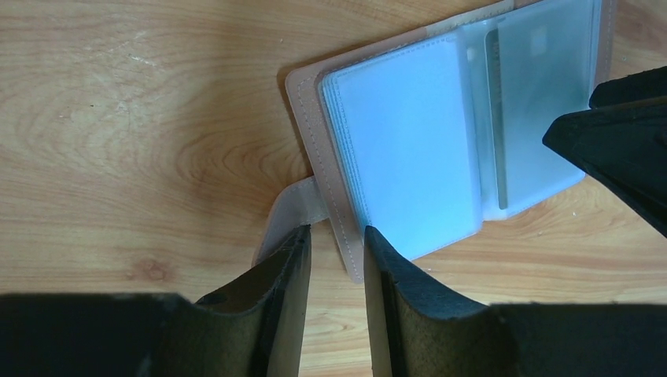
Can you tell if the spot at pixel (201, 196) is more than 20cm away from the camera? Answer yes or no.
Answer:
No.
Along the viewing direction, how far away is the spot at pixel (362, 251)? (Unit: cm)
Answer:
15.9cm.
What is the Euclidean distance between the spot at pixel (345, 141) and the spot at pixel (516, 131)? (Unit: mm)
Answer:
82mm.
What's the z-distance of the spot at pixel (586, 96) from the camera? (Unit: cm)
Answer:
16.2cm.
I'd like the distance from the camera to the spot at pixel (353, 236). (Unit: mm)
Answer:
154mm.
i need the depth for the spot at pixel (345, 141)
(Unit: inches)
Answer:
5.2in.
